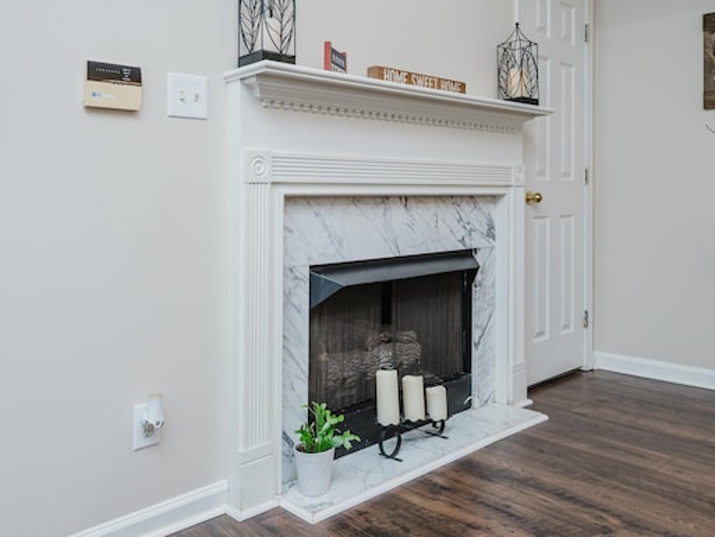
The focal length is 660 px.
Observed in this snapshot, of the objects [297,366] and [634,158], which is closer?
[297,366]

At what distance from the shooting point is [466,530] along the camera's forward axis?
1.87m

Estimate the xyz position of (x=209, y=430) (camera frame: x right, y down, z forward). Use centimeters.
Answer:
(-44, 48, 197)

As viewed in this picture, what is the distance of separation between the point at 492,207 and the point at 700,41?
4.81 ft

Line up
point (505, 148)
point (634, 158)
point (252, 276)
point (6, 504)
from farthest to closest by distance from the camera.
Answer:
1. point (634, 158)
2. point (505, 148)
3. point (252, 276)
4. point (6, 504)

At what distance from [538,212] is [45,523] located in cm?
257

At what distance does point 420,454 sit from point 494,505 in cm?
41

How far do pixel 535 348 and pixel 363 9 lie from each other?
189 cm

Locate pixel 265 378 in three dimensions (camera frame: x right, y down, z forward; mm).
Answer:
(-280, 335, 2008)

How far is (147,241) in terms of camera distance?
180 cm

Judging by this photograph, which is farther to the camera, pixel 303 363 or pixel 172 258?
pixel 303 363

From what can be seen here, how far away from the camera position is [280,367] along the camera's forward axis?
6.73 ft

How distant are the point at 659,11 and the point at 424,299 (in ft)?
6.87

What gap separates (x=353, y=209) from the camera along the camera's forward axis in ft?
7.62

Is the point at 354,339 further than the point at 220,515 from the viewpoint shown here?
Yes

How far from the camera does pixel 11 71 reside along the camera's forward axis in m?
1.54

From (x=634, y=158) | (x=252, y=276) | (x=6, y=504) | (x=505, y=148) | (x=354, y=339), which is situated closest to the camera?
(x=6, y=504)

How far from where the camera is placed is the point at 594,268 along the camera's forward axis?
376cm

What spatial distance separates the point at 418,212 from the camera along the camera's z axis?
8.45ft

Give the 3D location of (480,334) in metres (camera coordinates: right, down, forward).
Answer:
(0.54, 0.29, 2.92)

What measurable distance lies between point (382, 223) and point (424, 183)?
23 cm

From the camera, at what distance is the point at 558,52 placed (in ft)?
11.2

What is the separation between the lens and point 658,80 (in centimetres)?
344
